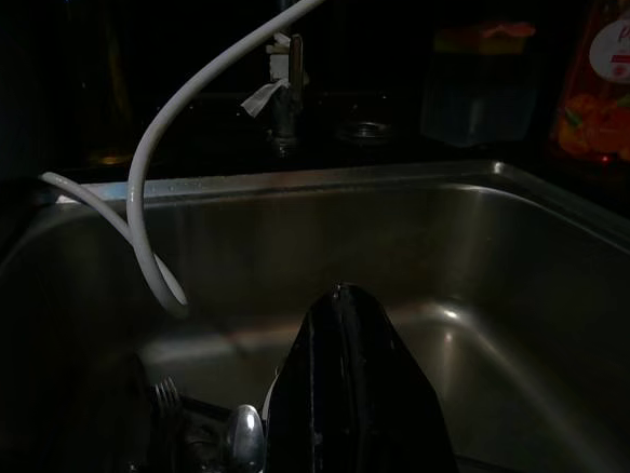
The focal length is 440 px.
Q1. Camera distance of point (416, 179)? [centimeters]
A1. ~51.9 cm

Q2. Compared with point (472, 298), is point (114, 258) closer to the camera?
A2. Yes

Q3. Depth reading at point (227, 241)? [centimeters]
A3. ~47.2 cm

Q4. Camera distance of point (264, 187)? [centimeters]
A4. ~47.1 cm

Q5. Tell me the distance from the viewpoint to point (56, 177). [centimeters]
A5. ~41.1 cm

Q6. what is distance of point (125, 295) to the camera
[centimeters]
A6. ~43.8 cm

